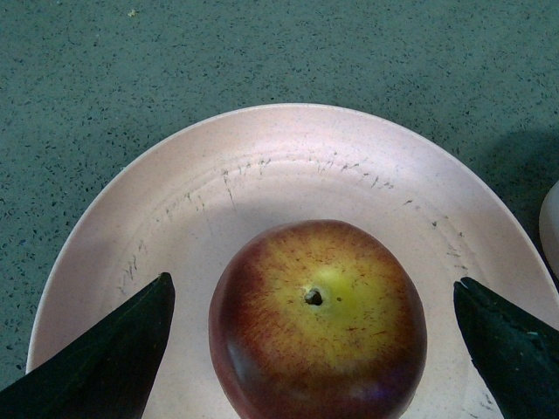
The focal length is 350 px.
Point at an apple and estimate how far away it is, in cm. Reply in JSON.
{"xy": [319, 319], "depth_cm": 10.0}
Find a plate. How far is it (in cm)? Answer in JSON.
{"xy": [262, 175], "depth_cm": 19.7}
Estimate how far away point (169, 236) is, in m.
0.180
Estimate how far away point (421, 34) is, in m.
0.264
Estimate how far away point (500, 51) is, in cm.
26.0
